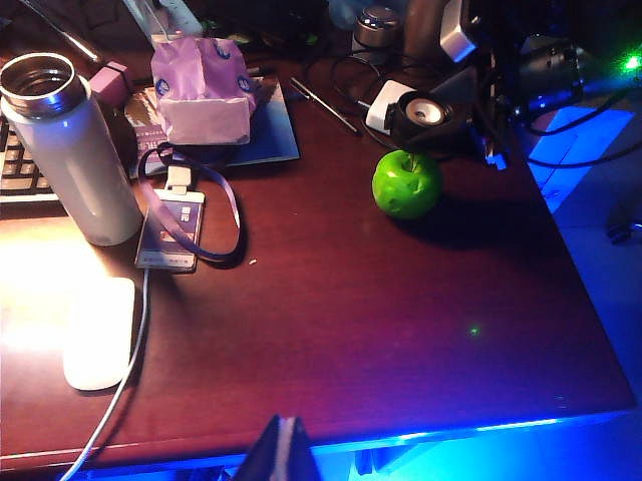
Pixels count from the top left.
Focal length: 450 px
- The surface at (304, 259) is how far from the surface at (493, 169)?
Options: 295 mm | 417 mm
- 295 mm
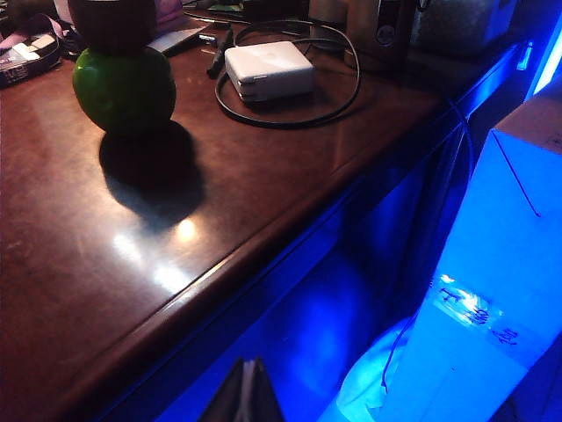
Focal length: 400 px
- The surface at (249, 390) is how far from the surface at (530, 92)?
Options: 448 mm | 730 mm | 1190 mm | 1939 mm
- 730 mm
